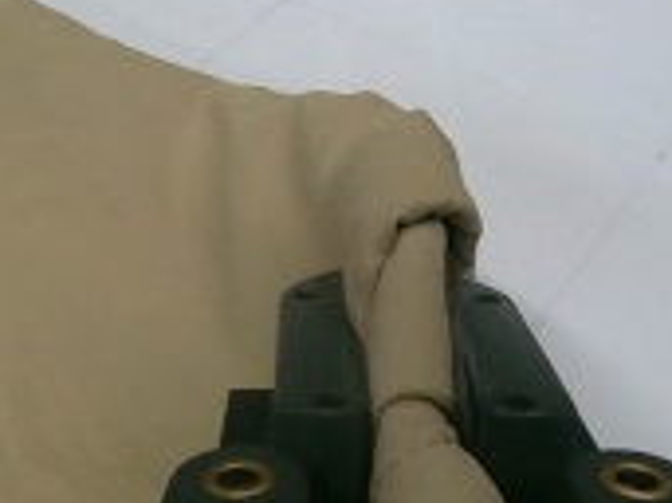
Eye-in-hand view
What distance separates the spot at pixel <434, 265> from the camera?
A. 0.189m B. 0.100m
B. 0.100m
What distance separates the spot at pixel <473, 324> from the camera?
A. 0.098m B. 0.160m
A. 0.098m
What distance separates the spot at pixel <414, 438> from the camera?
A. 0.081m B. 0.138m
A. 0.081m
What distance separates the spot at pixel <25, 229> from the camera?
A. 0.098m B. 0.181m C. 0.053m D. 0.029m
B. 0.181m
